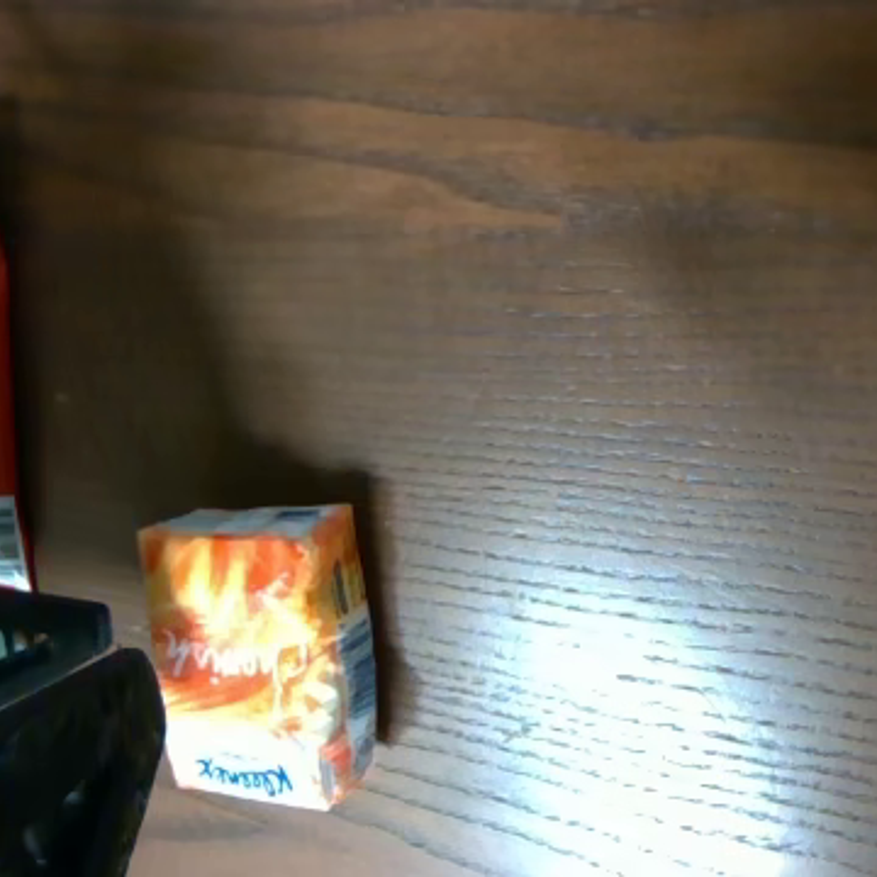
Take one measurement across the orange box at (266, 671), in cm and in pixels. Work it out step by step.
True span ≈ 7.3 cm
Endpoints: (245, 513), (284, 802)
Span in pixels = √((284 − 245)² + (802 − 513)²) = 292 px
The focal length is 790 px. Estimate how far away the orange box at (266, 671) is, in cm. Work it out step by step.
Depth = focal length × true span / span in pixels = 790 × 7.3 / 292 = 19.8 cm
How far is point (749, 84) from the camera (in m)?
0.172
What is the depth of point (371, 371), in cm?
20.9
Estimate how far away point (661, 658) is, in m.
0.194
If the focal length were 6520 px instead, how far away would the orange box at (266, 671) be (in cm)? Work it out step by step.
Depth = focal length × true span / span in pixels = 6520 × 7.3 / 292 = 163.0 cm
